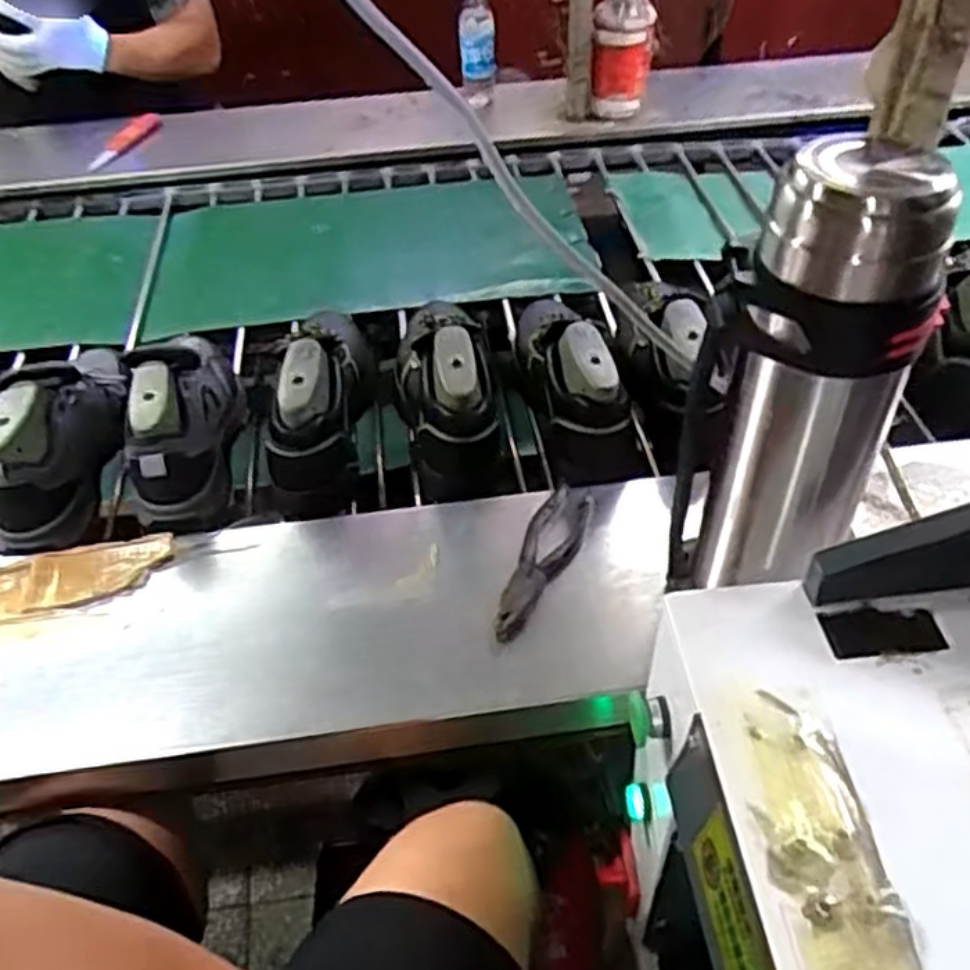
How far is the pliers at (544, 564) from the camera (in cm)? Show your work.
Opposite edges: (566, 484), (504, 644)
True size parallel to the image plane ≈ 15.5 cm
Size in pixels = sqrt((566 - 504)^2 + (644 - 484)^2) = 172 px
Focal length ≈ 890 px
Distance from the camera = focal length * true size / size in pixels = 890 * 15.5 / 172 = 80.2 cm
